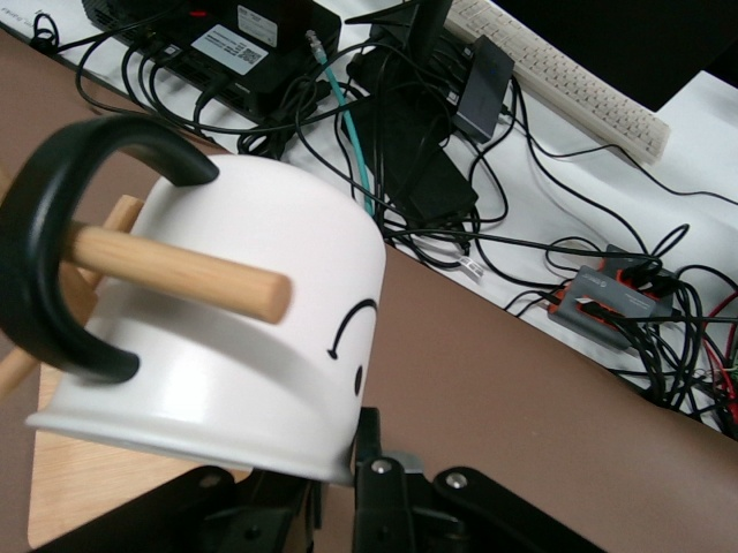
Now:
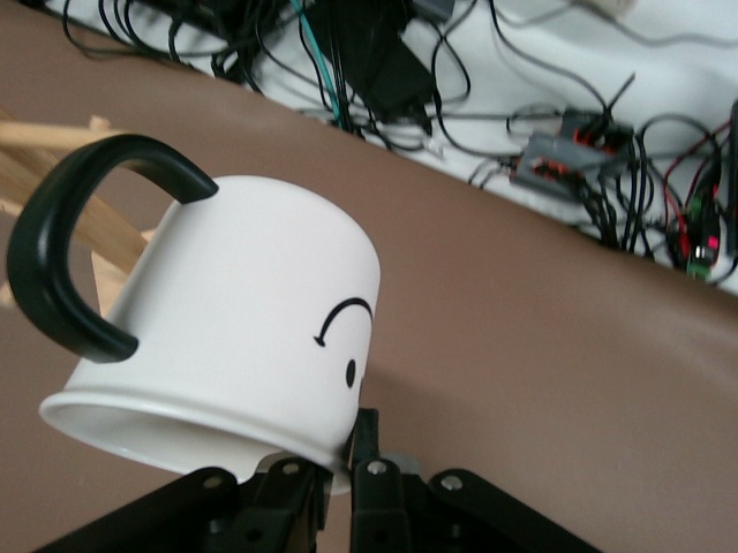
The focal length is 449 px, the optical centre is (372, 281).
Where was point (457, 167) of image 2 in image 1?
[493, 292]
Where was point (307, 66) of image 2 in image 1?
[339, 160]
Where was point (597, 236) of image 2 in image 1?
[642, 386]
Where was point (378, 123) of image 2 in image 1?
[412, 234]
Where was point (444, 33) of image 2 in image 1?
[482, 152]
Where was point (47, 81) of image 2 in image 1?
[41, 131]
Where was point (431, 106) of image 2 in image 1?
[468, 224]
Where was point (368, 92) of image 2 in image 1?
[407, 199]
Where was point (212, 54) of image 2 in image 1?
[240, 133]
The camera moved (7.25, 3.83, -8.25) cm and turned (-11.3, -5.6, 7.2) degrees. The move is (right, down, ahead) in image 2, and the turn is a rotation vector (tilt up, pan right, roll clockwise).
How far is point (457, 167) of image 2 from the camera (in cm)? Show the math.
Same point in image 1: (493, 292)
Lens distortion: small
With the camera's turn undone = (493, 292) rotated by (11.3, 5.6, -7.2) degrees = (539, 183)
Disparity in x = 539 − 457 = 82 px
Pixels from centre = 539 − 372 = 167 px
Depth = (focal length × move right − pixels from centre × move ahead) ÷ disparity = (449 × 7.25 − 167 × (-8.25)) ÷ 82 = (3255.25 − (-1377.75)) ÷ 82 = 4633 ÷ 82 = 56.5 cm
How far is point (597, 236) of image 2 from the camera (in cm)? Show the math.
Same point in image 1: (642, 386)
Lens distortion: small
With the camera's turn undone = (642, 386) rotated by (11.3, 5.6, -7.2) degrees = (706, 261)
Disparity in x = 706 − 597 = 109 px
Pixels from centre = 706 − 372 = 334 px
Depth = (focal length × move right − pixels from centre × move ahead) ÷ disparity = (449 × 7.25 − 334 × (-8.25)) ÷ 109 = (3255.25 − (-2755.5)) ÷ 109 = 6010.75 ÷ 109 = 55.1 cm
